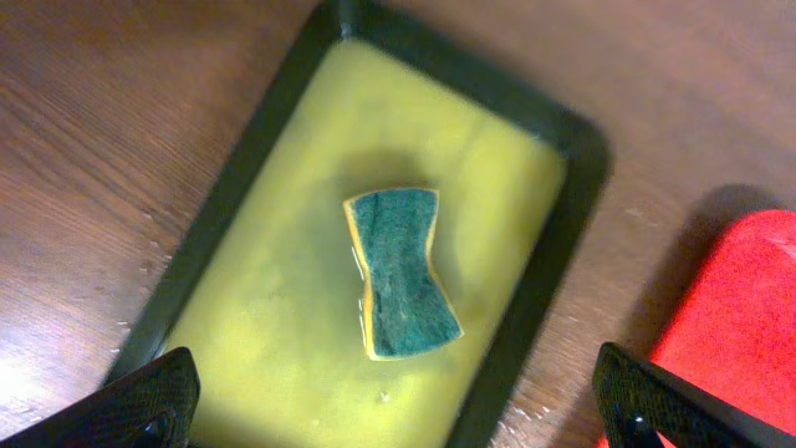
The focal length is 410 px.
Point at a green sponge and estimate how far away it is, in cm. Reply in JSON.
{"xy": [411, 322], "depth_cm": 21.7}
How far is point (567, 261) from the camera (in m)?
0.22
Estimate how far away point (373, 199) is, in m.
0.22
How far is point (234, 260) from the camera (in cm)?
23.4
